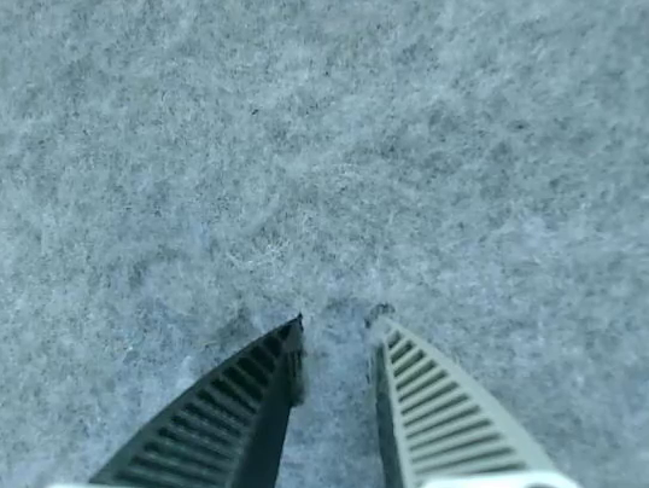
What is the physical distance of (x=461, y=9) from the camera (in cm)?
12.0

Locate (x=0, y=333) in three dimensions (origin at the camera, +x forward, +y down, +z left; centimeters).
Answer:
(17.9, 2.9, 10.6)

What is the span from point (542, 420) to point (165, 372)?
0.319 ft

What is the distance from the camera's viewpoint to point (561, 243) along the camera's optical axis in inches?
4.39

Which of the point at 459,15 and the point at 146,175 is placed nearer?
the point at 459,15

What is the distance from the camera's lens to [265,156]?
13.9cm

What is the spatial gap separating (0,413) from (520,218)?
17.1 cm

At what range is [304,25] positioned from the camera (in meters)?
0.14

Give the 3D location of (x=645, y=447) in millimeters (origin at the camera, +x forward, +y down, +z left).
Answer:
(105, 39, -62)

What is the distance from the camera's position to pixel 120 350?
15.8 centimetres

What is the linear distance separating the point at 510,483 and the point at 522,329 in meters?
0.04

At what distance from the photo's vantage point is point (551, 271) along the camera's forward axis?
112mm

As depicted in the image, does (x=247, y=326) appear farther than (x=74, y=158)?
No

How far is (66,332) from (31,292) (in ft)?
0.06

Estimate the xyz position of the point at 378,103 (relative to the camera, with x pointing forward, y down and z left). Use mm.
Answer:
(128, -33, -13)

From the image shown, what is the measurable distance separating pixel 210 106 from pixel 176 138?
0.53 inches

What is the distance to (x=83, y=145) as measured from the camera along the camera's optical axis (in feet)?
0.54

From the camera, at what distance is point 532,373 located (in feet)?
0.37

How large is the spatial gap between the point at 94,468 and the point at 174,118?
105 mm

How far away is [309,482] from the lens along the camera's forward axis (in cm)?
13.4

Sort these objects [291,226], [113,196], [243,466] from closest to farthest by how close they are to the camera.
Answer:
1. [243,466]
2. [291,226]
3. [113,196]

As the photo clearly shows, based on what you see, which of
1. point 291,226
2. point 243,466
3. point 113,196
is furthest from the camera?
point 113,196

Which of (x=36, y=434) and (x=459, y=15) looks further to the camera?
(x=36, y=434)
